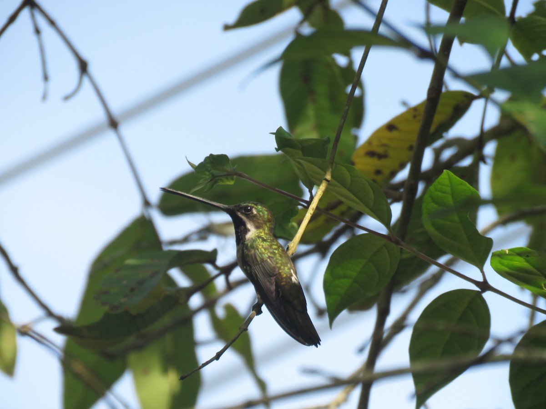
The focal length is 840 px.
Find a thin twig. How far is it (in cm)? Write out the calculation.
Position in the image: (42, 52)
Endpoints: (31, 6), (46, 97)
Size in pixels = sqrt((46 - 31)**2 + (97 - 6)**2) = 92 px
Physical size ~ 5.5 cm
Distance = focal length * physical size / size in pixels = 840 * 5.5 / 92 = 50.2 cm
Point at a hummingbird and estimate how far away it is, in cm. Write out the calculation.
Position in the image: (267, 267)
Endpoints: (188, 193), (315, 346)
Size in pixels = sqrt((315 - 188)**2 + (346 - 193)**2) = 199 px
Physical size ~ 9.7 cm
Distance = focal length * physical size / size in pixels = 840 * 9.7 / 199 = 40.9 cm
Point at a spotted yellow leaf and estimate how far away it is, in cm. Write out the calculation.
Position in the image: (404, 134)
Endpoints: (358, 169), (470, 93)
Size in pixels = sqrt((470 - 358)**2 + (169 - 93)**2) = 135 px
Physical size ~ 6.8 cm
Distance = focal length * physical size / size in pixels = 840 * 6.8 / 135 = 42.3 cm
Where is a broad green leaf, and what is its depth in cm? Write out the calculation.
Position in the image: (237, 188)
Endpoints: (159, 204), (293, 172)
Size in pixels = sqrt((293 - 159)**2 + (204 - 172)**2) = 138 px
Physical size ~ 7.6 cm
Distance = focal length * physical size / size in pixels = 840 * 7.6 / 138 = 46.3 cm
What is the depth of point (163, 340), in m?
0.474
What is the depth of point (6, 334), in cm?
46.8
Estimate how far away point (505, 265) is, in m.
0.325
